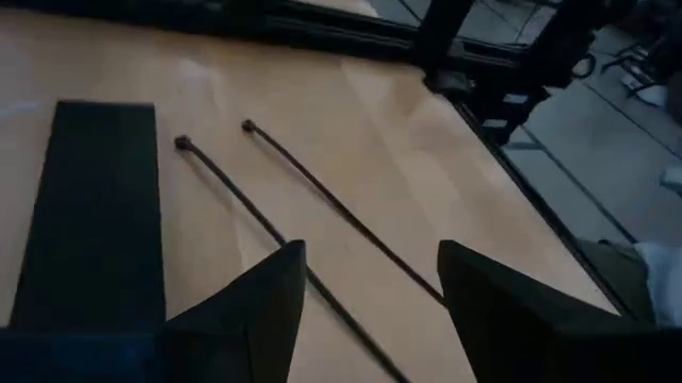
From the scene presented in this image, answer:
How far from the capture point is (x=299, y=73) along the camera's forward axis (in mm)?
321

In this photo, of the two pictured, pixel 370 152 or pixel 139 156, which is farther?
pixel 370 152

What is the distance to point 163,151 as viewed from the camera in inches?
8.31

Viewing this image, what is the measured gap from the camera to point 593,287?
0.244 m

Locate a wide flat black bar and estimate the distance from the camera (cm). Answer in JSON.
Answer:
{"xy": [96, 213], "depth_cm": 16.7}

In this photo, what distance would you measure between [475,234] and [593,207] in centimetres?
182.8

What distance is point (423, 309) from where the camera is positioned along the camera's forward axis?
0.191 m

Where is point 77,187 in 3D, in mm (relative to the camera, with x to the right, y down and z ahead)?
(-135, -4, 174)

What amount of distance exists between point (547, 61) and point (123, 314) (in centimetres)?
55.5

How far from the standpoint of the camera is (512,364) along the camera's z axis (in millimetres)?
69

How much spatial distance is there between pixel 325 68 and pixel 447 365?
0.921 feet

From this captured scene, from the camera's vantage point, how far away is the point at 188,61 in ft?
0.919

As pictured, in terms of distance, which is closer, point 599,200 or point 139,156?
point 139,156

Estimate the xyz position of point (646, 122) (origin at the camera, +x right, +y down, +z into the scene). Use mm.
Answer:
(2194, -521, 2471)

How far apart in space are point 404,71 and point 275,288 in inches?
14.52

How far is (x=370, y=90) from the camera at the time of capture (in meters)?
0.339

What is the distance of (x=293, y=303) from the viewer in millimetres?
87

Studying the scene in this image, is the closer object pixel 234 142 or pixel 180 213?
pixel 180 213
